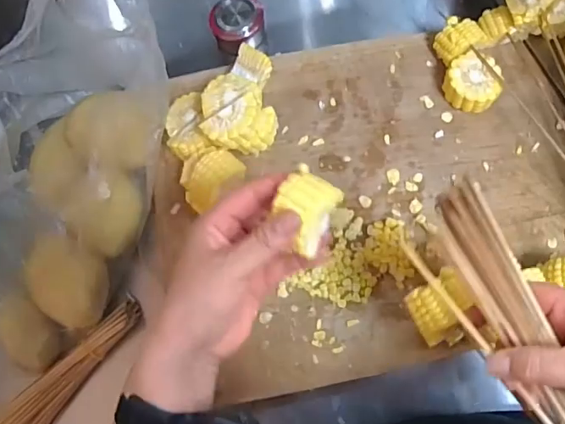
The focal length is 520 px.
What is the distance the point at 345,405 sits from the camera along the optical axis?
19.32 inches

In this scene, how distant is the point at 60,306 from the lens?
0.47 m

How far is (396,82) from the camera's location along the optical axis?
1.712ft

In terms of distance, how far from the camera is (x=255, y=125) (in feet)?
1.55

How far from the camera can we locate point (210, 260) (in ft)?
1.06

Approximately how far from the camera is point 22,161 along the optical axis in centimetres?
53.9

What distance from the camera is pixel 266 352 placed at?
47.4 centimetres

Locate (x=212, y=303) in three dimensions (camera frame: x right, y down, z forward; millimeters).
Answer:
(-45, 55, 319)

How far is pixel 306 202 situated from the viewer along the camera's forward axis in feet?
1.07

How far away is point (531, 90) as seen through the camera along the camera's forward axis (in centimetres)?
50.3

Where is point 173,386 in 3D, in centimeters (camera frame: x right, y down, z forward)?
(-7.4, 10.7, 31.3)
